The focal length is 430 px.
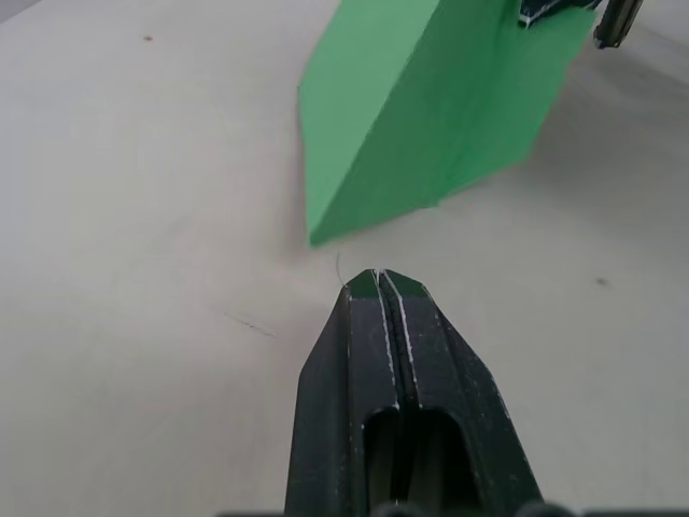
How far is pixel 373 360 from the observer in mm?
63

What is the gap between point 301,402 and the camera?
6.3cm

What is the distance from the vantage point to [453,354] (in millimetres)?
67

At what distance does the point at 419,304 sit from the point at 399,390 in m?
0.02

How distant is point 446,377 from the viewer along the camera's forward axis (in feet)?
0.20

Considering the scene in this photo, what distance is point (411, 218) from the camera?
0.16 metres

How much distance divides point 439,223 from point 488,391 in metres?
0.10

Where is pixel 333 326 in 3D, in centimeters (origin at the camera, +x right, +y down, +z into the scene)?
(-0.2, 1.2, 7.4)

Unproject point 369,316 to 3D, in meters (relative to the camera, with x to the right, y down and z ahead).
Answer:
(0.004, 0.010, 0.070)

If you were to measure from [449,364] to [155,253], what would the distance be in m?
0.12

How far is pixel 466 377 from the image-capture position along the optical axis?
0.209 feet

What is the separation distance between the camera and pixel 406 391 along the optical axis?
0.06m

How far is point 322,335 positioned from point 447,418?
0.03 meters

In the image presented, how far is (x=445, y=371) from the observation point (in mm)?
63

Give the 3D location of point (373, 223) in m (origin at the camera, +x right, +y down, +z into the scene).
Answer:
(0.010, -0.012, 0.149)

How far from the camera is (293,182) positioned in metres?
0.17
